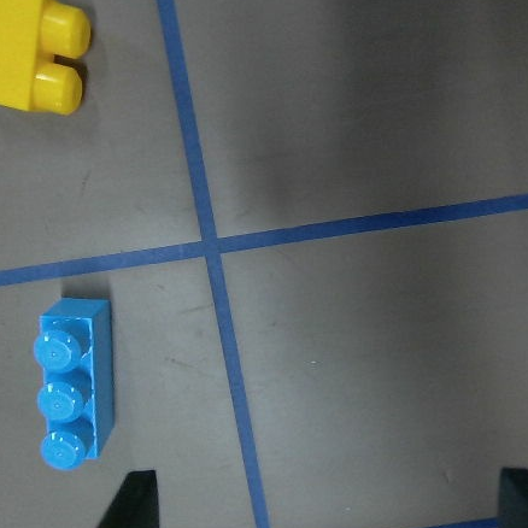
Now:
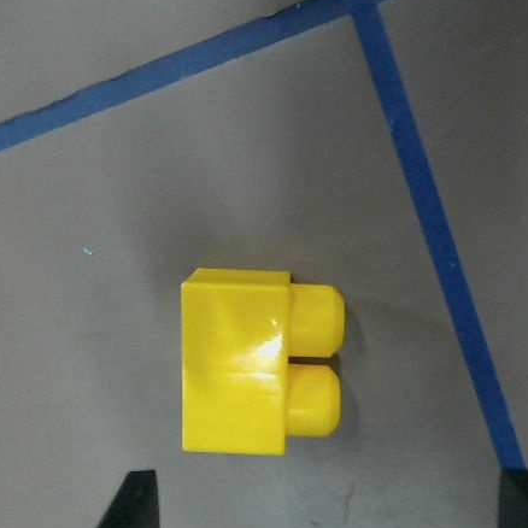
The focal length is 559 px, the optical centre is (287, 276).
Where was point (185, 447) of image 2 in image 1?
out of view
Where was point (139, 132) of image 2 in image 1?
out of view
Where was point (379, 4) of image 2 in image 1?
out of view
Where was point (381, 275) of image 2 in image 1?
[123, 21]
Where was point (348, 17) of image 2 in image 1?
out of view
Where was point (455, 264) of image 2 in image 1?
[172, 23]
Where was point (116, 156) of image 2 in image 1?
out of view
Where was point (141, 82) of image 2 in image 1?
out of view
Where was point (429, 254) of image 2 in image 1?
[156, 13]
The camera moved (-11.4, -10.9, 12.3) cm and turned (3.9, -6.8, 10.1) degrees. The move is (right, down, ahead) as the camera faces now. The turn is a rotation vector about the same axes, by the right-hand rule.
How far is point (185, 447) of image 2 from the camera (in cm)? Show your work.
Same point in image 1: out of view, so can't triangulate
Depth by eye ~ 20.0 cm
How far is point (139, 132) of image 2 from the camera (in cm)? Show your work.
Same point in image 1: out of view, so can't triangulate
Depth by eye ~ 21.0 cm
